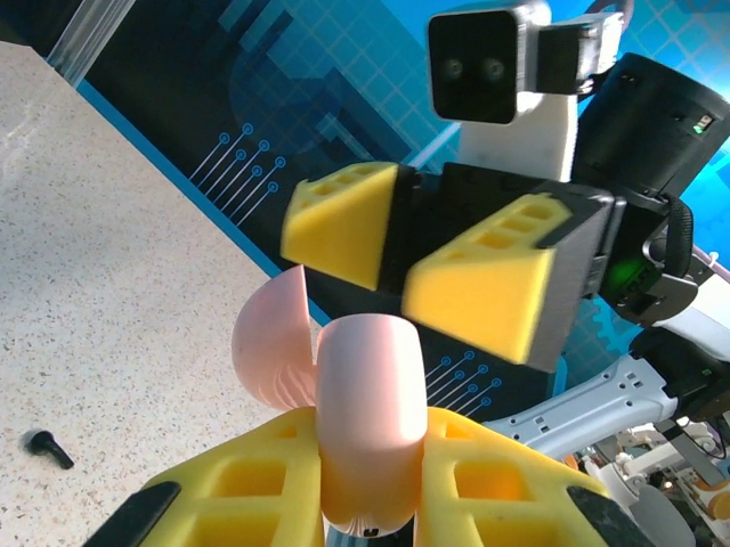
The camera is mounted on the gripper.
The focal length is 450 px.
Could you estimate how far pixel 347,476 is from the camera (cm)? Round it. 7 cm
Could you estimate how far the open pink case located at 367,399 is from the camera (cm)? Round it. 7 cm
Could you estimate how far pixel 501,82 is from the camera (cm)? Round it. 17 cm
Could you estimate how far pixel 467,362 is from the camera (cm)? Round it. 79 cm
Could you estimate how far pixel 225,195 is from the camera (cm)? Round it. 75 cm
